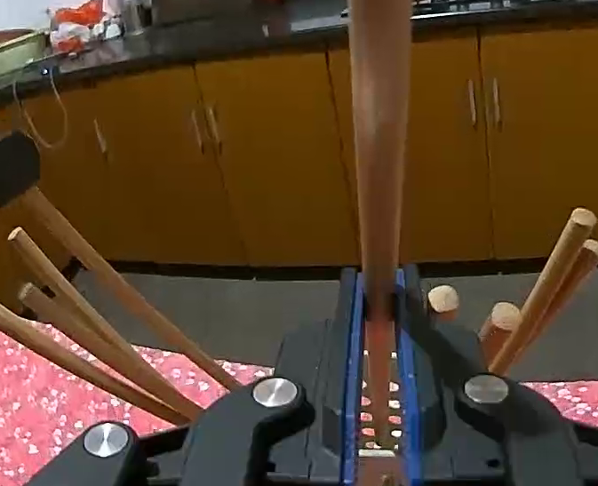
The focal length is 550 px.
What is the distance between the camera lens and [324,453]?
0.077 meters

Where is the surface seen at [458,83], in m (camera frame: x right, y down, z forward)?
(0.385, -0.381, 1.246)

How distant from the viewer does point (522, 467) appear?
0.064 m

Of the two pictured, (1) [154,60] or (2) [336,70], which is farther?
(1) [154,60]

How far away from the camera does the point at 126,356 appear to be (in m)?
0.213

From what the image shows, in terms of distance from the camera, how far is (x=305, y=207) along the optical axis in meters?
1.573

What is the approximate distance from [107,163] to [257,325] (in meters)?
0.706

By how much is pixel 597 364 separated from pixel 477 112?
687mm

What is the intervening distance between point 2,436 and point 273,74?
1.137m

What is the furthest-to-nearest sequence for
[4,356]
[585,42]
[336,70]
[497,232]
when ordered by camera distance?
1. [497,232]
2. [336,70]
3. [585,42]
4. [4,356]

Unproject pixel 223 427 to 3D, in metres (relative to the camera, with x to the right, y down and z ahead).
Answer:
(-0.012, 0.028, 0.078)

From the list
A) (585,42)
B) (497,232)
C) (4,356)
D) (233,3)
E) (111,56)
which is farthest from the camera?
(233,3)

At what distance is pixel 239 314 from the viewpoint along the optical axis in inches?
66.37

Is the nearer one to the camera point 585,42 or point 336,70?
point 585,42

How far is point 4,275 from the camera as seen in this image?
5.523 feet

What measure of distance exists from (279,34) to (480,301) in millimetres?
900

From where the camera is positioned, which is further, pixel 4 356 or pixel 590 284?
pixel 590 284

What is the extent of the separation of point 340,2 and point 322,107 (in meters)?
0.430

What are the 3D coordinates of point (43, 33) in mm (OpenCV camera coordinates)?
(-1149, -848, 2085)

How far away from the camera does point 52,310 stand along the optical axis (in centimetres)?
18.0

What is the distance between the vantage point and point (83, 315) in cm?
20.0

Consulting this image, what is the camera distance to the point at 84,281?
2.002 meters

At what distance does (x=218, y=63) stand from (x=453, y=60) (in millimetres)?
622
